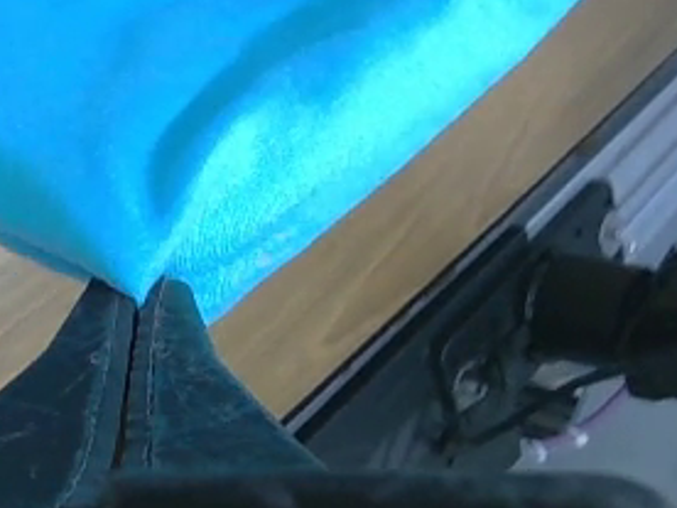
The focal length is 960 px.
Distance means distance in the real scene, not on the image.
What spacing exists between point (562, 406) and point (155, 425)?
0.56m

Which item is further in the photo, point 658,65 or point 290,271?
point 658,65

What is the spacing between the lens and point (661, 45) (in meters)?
0.70

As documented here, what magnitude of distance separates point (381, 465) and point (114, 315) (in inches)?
15.86

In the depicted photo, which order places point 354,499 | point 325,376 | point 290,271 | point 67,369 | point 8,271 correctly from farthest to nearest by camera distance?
1. point 325,376
2. point 290,271
3. point 8,271
4. point 67,369
5. point 354,499

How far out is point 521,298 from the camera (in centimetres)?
57.3

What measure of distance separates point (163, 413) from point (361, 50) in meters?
0.10

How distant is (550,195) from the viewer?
0.60 metres

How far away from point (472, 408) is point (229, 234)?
42.1 cm

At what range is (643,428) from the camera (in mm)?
750

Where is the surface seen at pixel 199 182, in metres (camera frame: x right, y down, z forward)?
(-0.021, -0.011, 0.144)

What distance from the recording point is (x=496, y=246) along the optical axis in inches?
22.14

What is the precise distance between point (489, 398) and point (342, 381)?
0.394ft

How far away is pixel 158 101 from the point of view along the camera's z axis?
0.16 m

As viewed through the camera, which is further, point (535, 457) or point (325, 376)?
point (535, 457)

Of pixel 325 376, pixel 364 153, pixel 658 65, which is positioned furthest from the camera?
pixel 658 65

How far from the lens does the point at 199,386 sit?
0.317ft

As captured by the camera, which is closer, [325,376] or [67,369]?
[67,369]

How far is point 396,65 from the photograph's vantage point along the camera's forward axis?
0.570ft

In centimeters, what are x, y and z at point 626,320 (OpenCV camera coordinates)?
(14.8, 3.4, 53.6)

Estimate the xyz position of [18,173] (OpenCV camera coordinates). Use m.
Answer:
(-0.049, -0.012, 0.143)

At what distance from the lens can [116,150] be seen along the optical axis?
0.15 m

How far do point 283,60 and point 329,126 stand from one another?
0.049ft
